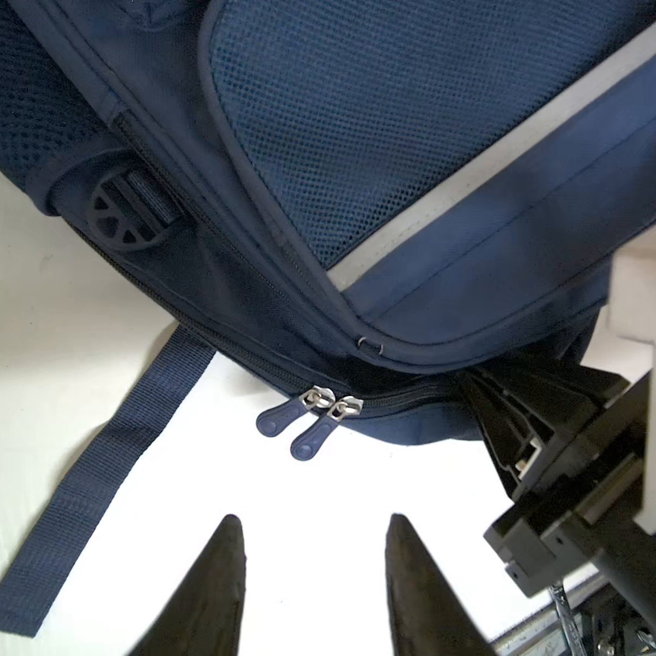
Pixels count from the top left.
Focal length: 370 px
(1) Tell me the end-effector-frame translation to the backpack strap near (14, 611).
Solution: left 13.6 cm, down 9.2 cm, forward 3.0 cm
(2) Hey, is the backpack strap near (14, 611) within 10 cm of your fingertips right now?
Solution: no
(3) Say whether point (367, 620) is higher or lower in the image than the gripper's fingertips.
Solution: lower
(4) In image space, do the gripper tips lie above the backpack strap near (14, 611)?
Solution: yes
